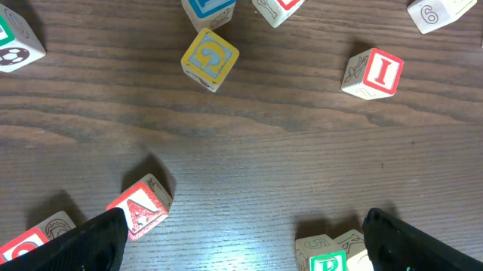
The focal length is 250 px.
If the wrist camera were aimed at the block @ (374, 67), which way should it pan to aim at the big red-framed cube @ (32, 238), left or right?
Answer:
left
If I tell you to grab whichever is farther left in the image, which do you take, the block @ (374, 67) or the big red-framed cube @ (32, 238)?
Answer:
the big red-framed cube
